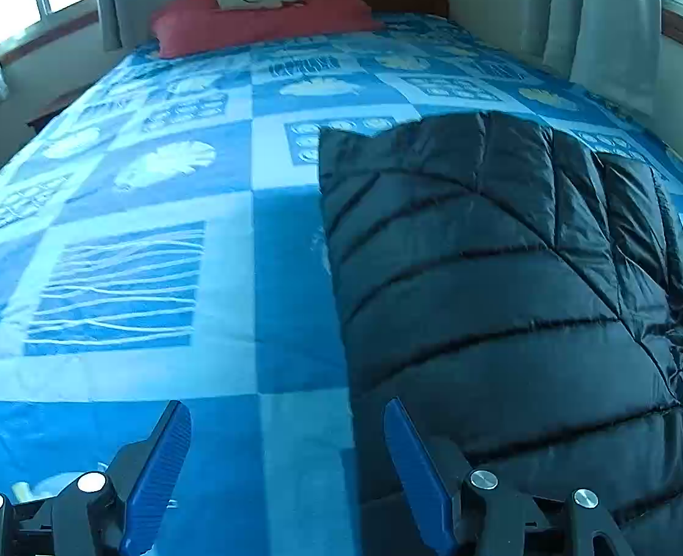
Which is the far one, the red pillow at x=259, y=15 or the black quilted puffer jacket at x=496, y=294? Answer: The red pillow is more distant.
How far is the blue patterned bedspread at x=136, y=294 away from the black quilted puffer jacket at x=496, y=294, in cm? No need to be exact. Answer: It's about 24 cm.
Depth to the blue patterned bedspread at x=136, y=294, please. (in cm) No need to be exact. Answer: About 25 cm.
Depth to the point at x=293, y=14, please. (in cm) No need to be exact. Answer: About 109 cm.
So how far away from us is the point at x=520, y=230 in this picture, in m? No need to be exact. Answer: Maybe 0.16 m.
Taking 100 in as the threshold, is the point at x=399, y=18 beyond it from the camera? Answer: no
